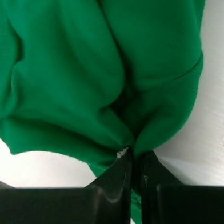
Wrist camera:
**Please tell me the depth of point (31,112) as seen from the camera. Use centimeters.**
14.6 centimeters.

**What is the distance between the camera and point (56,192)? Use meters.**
0.035 meters.

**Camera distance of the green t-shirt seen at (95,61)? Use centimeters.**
11.1 centimeters.

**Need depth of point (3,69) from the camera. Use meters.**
0.151 meters.

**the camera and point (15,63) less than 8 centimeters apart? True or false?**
False.

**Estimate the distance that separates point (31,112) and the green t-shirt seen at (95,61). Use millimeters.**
60 millimeters.

